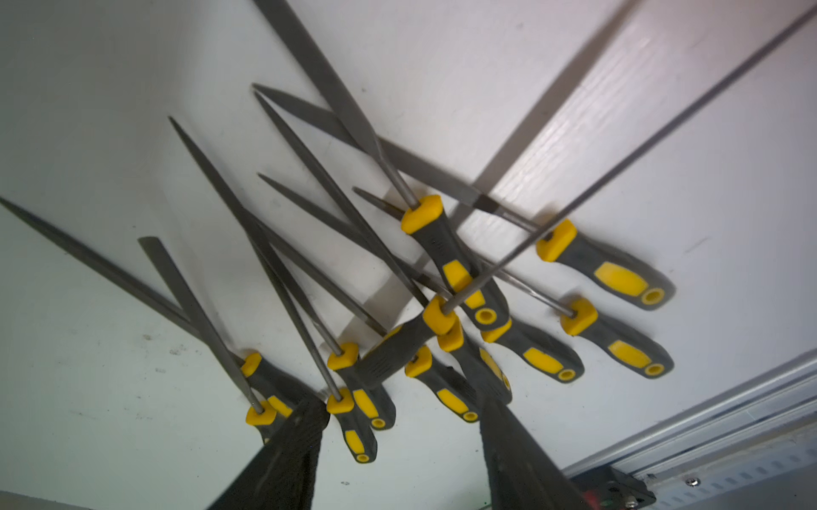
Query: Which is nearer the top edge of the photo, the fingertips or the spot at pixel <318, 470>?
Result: the fingertips
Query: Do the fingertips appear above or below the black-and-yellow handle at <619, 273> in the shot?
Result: below
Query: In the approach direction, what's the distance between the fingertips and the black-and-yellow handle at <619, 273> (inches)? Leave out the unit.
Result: 1.4
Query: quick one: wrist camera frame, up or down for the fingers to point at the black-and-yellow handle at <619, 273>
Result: up
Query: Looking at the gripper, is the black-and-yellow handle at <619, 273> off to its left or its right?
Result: right
